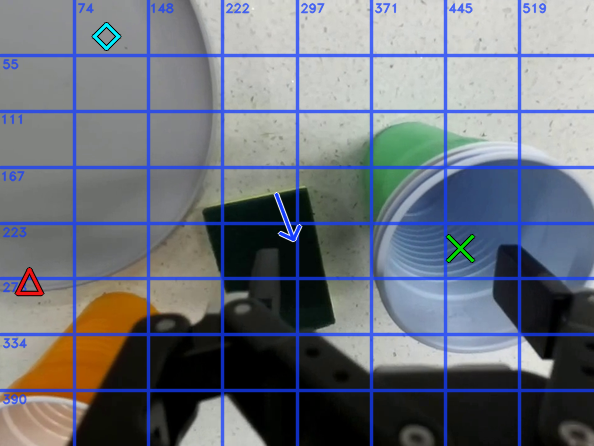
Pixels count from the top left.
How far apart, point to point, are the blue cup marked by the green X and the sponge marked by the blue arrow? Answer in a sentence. The distance separating the blue cup marked by the green X and the sponge marked by the blue arrow is roughly 108 mm.
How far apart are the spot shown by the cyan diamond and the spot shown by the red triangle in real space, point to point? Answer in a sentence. The direct distance between the spot shown by the cyan diamond and the spot shown by the red triangle works out to 177 mm.
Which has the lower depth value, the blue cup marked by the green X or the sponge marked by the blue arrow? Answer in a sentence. Looking at the blue cup marked by the green X and the sponge marked by the blue arrow, what sits nearer the lens is the blue cup.
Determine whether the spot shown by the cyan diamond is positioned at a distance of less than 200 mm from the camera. No
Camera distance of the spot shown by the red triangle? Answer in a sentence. The spot shown by the red triangle is at a depth of 320 mm.
